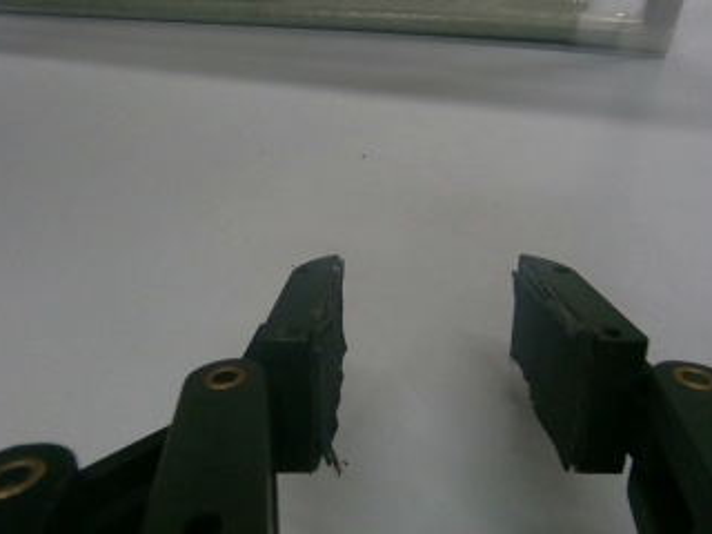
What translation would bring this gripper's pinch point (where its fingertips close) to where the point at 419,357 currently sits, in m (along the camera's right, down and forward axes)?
(0.000, 0.017, 0.015)

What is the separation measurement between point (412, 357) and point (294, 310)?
0.055m

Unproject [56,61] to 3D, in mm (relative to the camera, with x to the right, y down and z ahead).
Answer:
(-164, -113, 275)

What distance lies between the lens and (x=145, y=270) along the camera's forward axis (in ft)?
0.547

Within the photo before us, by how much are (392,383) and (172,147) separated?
141 mm

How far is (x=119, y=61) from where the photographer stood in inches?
10.23

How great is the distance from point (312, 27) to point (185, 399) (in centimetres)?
21.6

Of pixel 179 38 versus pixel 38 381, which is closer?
pixel 38 381

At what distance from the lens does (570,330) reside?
0.072m

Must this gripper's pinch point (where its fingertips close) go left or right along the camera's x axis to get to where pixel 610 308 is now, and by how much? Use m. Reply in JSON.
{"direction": "right", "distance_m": 0.024}

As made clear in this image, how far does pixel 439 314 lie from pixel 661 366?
0.228ft

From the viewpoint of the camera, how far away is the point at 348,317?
0.454ft

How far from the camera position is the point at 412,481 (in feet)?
0.359

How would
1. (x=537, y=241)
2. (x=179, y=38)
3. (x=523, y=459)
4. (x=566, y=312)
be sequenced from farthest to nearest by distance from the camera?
(x=179, y=38)
(x=537, y=241)
(x=523, y=459)
(x=566, y=312)

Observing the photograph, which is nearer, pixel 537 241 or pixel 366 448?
pixel 366 448

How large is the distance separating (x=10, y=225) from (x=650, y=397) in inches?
8.80

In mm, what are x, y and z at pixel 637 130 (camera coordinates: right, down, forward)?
(93, -45, 154)

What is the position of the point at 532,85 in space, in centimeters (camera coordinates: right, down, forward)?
(6.7, -6.8, 17.7)

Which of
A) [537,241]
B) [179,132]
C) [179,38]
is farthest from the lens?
[179,38]

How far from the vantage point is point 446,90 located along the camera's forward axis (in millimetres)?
187

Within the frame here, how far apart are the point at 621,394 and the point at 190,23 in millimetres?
282

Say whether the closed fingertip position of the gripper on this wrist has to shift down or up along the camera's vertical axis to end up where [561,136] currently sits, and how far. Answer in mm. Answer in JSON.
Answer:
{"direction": "up", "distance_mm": 51}

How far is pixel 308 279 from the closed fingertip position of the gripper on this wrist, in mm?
33

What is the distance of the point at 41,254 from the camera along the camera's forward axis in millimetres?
183

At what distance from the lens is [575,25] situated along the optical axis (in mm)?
177

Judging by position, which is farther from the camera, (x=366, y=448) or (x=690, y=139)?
(x=690, y=139)

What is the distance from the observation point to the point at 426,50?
20.5 centimetres
